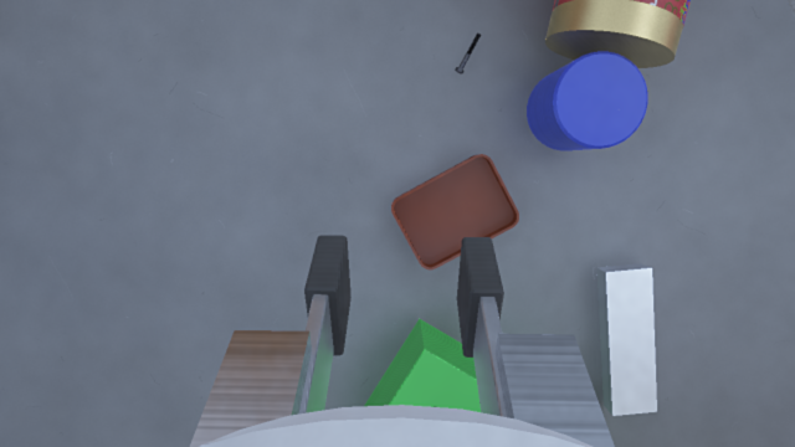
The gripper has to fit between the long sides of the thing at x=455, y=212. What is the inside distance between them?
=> 5 cm
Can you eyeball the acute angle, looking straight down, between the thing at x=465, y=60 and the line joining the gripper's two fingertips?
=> 62 deg
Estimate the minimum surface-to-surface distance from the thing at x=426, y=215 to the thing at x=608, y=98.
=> 3 cm
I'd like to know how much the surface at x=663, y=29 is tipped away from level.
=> 25 deg
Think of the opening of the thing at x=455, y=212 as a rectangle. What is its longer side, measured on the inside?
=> 6 cm
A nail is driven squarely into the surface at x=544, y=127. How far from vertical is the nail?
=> 90 deg
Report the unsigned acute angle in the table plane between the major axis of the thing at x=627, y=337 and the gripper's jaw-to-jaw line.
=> 84 deg
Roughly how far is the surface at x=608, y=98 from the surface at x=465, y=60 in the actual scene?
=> 9 cm
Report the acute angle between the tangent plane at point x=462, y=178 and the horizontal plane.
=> 0 deg
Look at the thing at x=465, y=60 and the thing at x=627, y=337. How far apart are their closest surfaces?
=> 15 cm
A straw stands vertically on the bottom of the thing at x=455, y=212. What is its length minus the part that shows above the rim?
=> 1 cm
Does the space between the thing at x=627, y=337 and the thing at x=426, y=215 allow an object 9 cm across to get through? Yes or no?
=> No
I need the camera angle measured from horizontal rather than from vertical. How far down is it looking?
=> 83 deg
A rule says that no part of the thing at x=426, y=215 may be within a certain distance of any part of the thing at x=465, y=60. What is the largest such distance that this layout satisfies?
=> 5 cm
